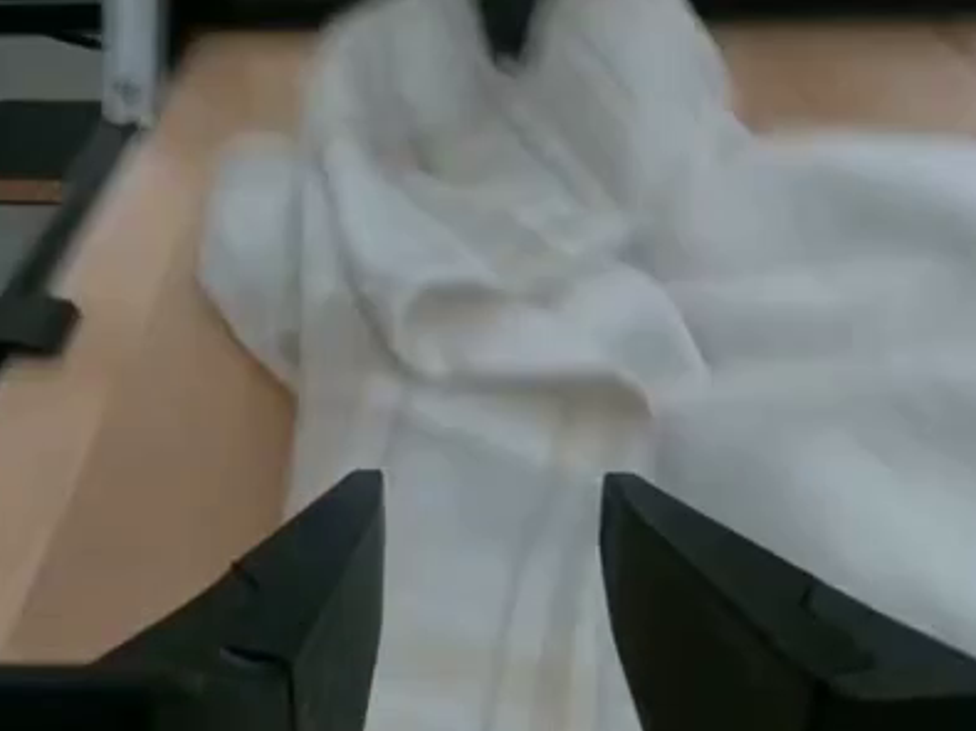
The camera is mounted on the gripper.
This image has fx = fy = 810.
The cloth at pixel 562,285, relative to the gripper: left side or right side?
right
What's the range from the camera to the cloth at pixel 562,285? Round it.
27 centimeters
